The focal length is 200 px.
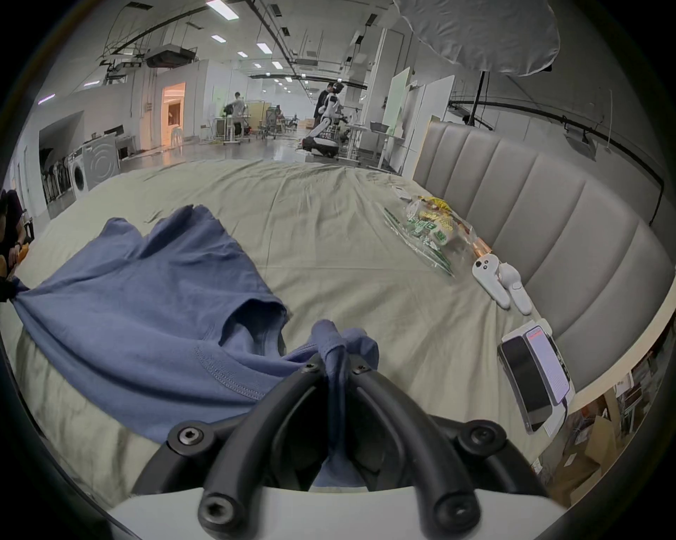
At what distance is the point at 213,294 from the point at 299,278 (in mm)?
120

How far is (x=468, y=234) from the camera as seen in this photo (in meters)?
0.397

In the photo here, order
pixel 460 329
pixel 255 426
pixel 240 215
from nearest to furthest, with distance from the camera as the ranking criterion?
pixel 255 426 < pixel 460 329 < pixel 240 215

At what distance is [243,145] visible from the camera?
12.819 ft

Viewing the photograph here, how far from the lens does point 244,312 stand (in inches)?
8.29

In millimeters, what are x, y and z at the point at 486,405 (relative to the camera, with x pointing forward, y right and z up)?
(163, 183, -168)

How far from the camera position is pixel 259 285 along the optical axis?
0.798 feet

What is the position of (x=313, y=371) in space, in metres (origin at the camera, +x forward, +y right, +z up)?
(0.085, -0.012, -0.047)

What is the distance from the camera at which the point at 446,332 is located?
249 millimetres

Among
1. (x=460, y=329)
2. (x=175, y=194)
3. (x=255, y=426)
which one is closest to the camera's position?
(x=255, y=426)

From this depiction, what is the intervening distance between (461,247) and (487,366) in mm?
321

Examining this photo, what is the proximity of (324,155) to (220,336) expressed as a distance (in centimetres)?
395.2

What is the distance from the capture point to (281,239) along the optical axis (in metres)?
0.343

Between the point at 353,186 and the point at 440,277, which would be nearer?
the point at 440,277

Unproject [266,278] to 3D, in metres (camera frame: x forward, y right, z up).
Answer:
(0.268, -0.100, -0.012)

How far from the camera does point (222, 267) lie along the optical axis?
249 mm

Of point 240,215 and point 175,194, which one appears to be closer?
point 240,215

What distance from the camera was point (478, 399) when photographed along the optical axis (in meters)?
0.170

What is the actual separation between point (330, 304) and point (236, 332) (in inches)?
4.73

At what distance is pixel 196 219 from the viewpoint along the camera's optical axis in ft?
1.007

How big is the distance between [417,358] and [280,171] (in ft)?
2.426

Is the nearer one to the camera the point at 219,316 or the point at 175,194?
the point at 219,316

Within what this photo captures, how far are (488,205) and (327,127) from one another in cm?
379.7
